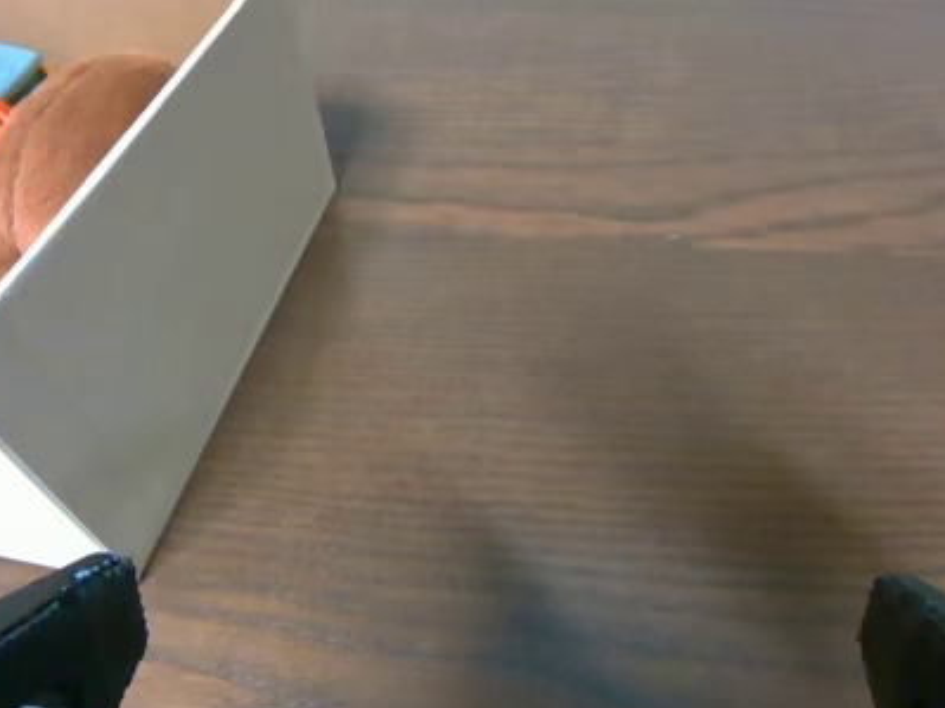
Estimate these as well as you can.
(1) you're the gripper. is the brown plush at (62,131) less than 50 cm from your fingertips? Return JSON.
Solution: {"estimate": true}
